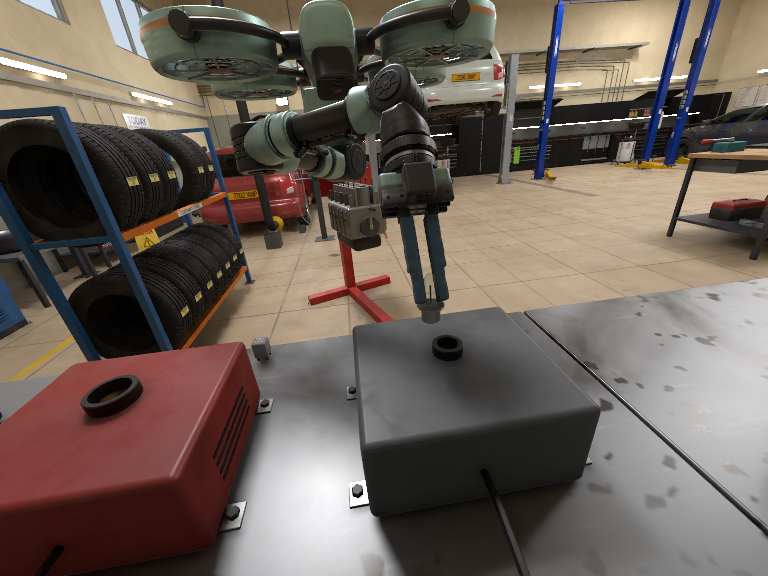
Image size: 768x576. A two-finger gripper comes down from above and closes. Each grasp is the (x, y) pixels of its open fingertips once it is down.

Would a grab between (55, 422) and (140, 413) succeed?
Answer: No

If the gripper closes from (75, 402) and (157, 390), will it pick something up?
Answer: Yes

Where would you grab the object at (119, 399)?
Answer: [[73, 419], [152, 380]]

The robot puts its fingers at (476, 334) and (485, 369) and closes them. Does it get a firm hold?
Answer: No

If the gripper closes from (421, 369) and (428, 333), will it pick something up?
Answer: No

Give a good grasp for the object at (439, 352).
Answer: [[424, 349], [472, 352]]

